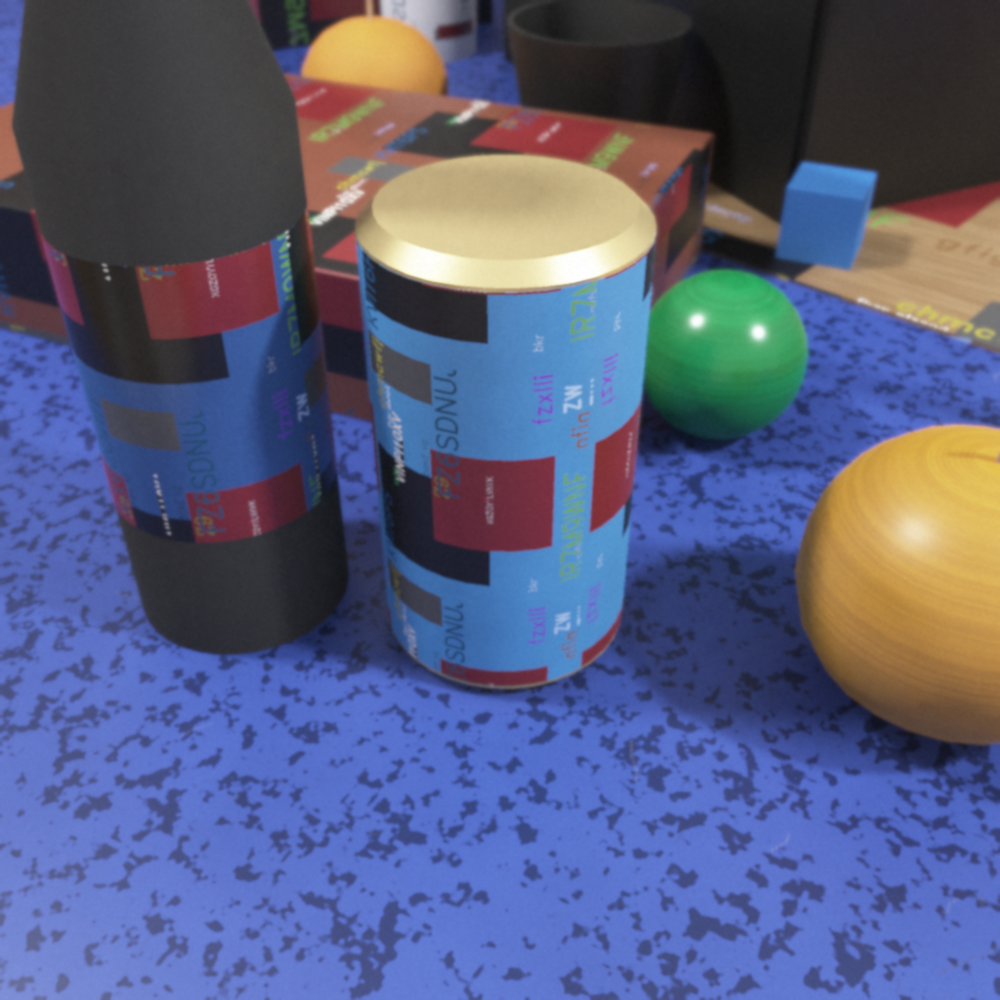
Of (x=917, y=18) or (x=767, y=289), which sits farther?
(x=917, y=18)

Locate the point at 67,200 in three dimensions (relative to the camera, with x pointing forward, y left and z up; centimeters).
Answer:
(22.4, 8.8, 6.1)

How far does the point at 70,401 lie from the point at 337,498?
15.5 cm

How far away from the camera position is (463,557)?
0.259m

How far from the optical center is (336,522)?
303mm

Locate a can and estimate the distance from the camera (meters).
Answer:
(505,408), 0.232 meters

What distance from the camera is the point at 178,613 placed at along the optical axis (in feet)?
0.961

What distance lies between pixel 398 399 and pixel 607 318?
50mm

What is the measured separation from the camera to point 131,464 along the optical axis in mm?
265

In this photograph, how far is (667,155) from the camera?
1.454 ft

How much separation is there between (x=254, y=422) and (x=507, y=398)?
0.218 ft

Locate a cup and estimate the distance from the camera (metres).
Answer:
[599,68], 0.495 metres

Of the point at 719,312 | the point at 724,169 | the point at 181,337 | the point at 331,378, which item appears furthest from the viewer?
the point at 724,169

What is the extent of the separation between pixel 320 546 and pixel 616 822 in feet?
0.348

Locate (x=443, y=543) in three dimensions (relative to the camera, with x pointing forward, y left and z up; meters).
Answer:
(0.259, 0.013, -0.010)

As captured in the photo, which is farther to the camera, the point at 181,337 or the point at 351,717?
the point at 351,717

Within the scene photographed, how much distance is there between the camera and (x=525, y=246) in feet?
0.723

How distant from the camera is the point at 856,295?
1.522 feet

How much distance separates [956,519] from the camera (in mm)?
237
